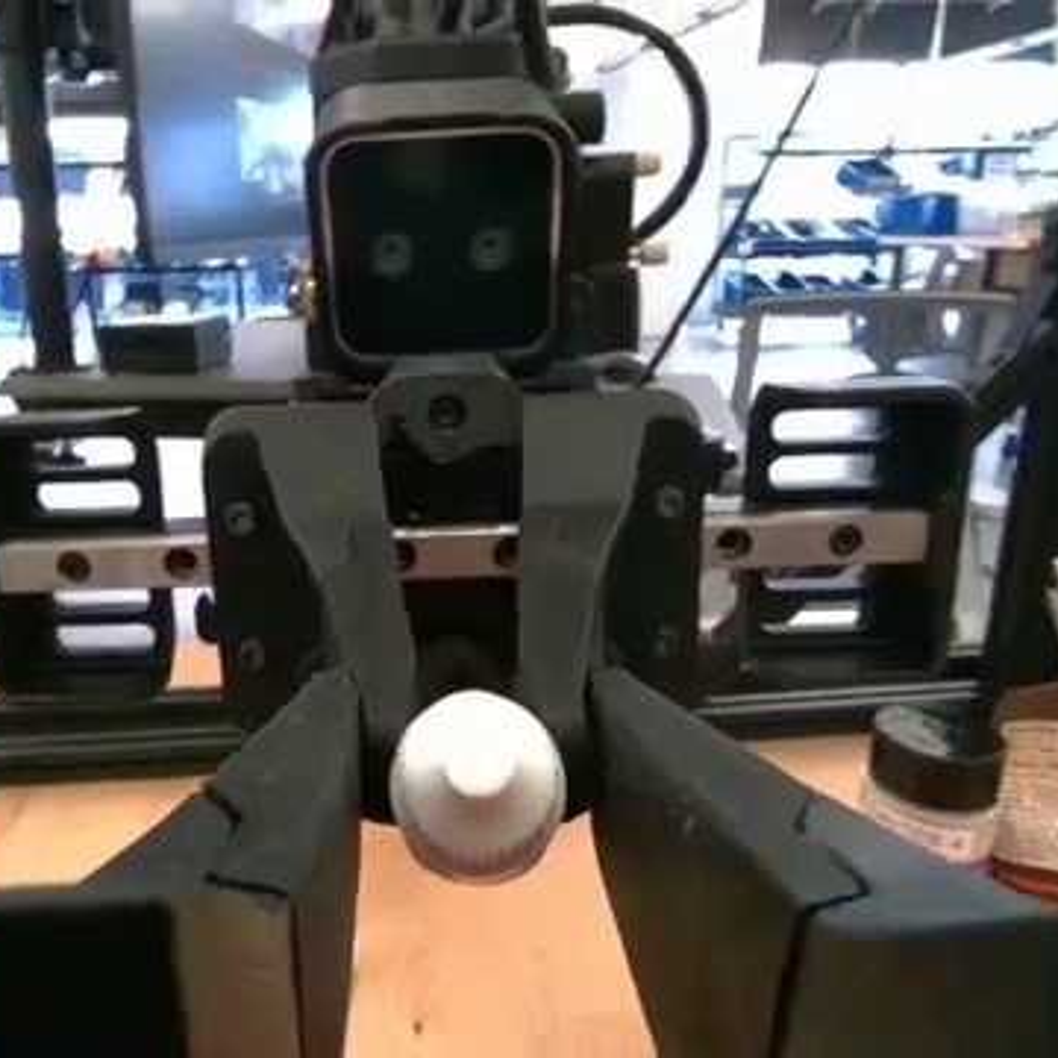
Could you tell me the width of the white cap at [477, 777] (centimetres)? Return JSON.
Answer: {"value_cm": 1.7}
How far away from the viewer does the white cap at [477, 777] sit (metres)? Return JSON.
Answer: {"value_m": 0.094}
